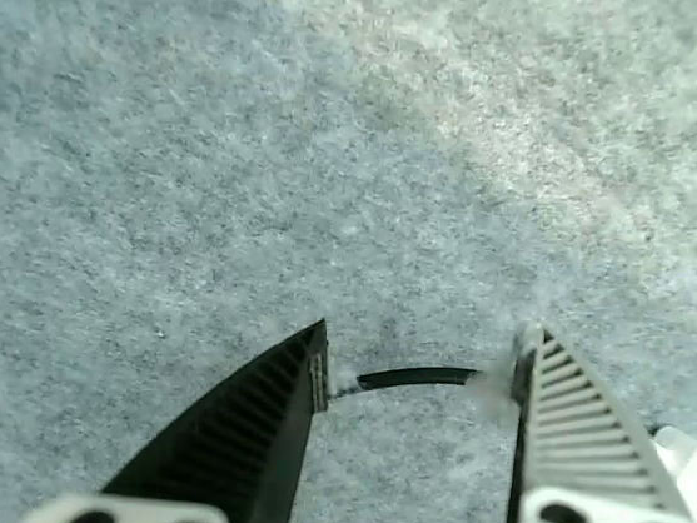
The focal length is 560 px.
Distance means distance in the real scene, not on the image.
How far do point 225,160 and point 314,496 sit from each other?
13.3 cm

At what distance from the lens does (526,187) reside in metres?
0.141

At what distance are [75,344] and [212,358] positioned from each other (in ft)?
0.139

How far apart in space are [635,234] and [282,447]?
0.106 meters

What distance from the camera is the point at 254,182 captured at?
0.144 m

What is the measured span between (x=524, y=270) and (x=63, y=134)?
12.4 cm

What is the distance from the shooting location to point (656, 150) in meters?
0.134

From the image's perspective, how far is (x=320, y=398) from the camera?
124 millimetres

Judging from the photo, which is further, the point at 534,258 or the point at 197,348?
the point at 197,348

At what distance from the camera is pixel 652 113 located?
0.129 m

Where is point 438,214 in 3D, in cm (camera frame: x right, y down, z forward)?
(2.3, -1.2, 14.6)

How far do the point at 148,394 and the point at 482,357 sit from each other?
4.27 inches

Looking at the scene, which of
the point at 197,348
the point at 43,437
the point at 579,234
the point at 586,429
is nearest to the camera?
the point at 586,429

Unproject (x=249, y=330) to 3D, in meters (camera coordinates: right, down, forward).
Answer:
(-0.030, 0.021, 0.170)

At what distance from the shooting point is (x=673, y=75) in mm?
125

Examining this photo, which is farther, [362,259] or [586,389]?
[362,259]

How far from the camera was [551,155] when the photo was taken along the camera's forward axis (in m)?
0.136

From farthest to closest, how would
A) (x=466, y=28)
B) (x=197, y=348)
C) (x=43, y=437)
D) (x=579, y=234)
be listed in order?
(x=43, y=437) → (x=197, y=348) → (x=579, y=234) → (x=466, y=28)

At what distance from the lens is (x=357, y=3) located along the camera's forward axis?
0.121 meters

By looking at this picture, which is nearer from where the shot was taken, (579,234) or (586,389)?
(586,389)

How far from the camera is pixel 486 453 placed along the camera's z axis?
0.633ft

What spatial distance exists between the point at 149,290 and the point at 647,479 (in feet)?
0.435

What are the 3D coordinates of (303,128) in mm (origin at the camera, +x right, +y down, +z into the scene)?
(-11, -32, 136)
